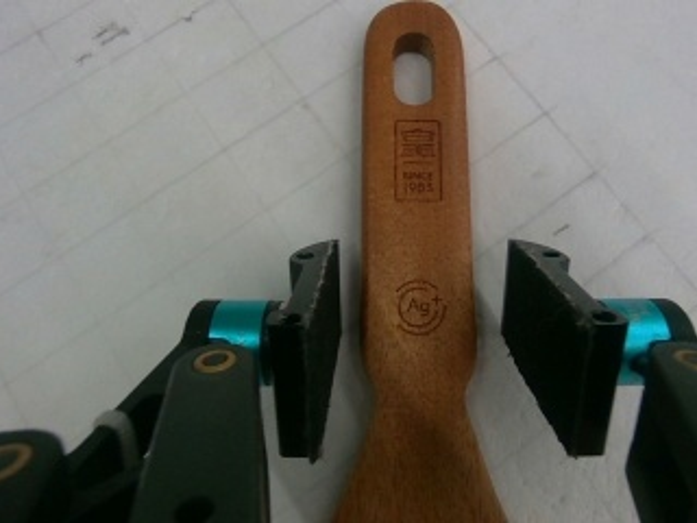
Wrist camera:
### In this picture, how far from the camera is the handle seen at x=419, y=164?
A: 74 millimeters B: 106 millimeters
B

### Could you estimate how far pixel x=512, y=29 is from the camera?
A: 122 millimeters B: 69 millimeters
A

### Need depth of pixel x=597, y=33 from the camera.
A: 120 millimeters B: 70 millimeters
A

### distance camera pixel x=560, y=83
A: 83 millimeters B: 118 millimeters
B

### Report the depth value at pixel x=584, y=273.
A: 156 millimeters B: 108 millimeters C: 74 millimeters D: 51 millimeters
B

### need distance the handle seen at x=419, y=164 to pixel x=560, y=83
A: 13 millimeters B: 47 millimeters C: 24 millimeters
B

